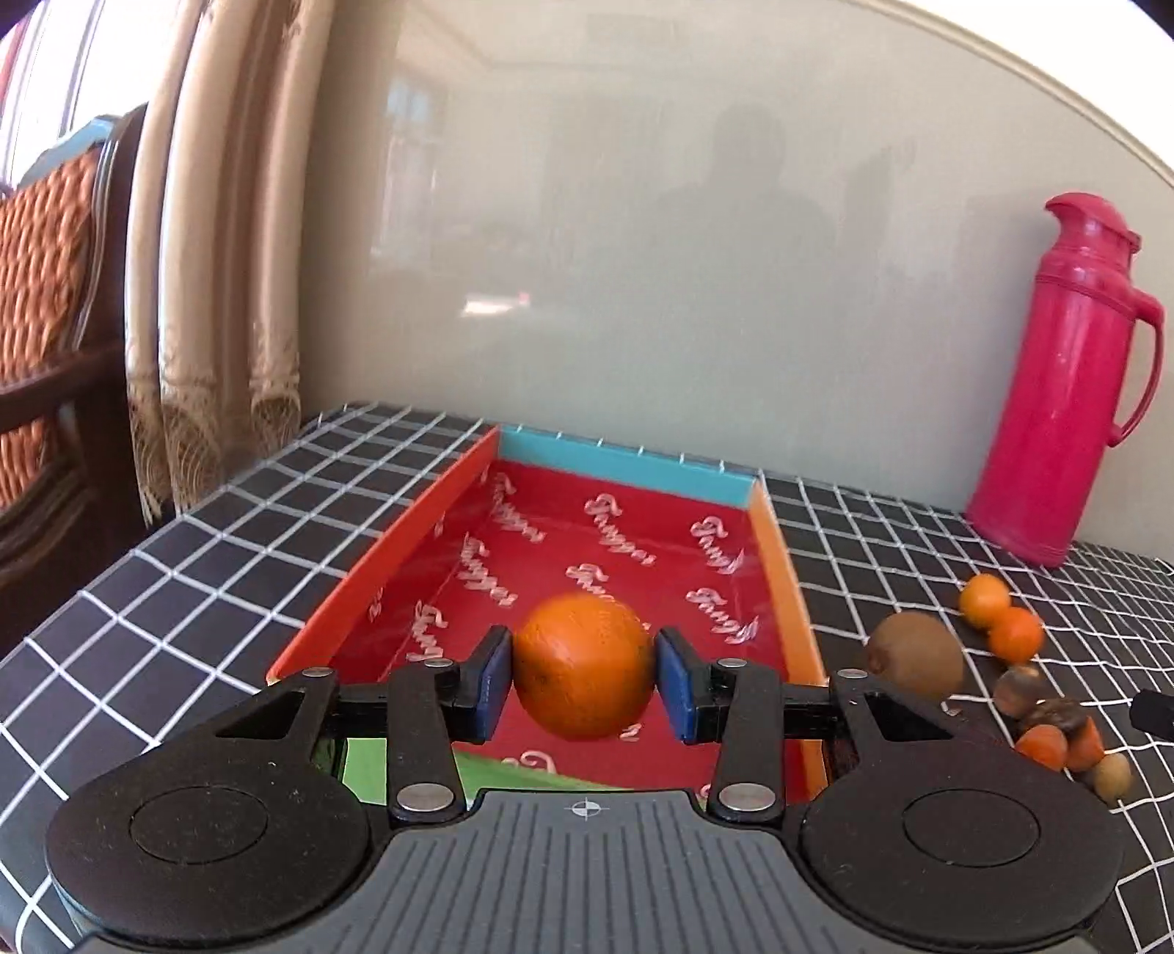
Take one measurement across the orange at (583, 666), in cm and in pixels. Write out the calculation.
Real size ≈ 3.7 cm
Endpoints: (583, 593), (583, 741)
Apparent size = 741 − 593 = 148 px
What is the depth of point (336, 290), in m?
0.530
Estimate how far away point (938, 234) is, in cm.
41.5
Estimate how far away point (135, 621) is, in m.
0.194
